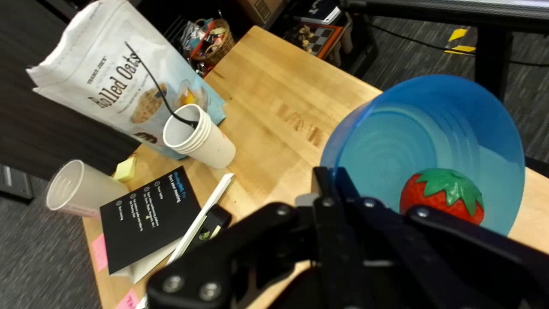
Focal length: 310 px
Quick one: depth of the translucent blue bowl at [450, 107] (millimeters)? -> Estimated at 184 mm.
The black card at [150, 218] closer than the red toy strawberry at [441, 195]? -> No.
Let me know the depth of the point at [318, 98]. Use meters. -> 0.542 m, roughly.
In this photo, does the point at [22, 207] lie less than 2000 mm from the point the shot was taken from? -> No.
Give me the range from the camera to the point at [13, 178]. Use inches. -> Estimated at 114.0 in.
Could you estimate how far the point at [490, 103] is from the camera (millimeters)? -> Depth: 172 mm.
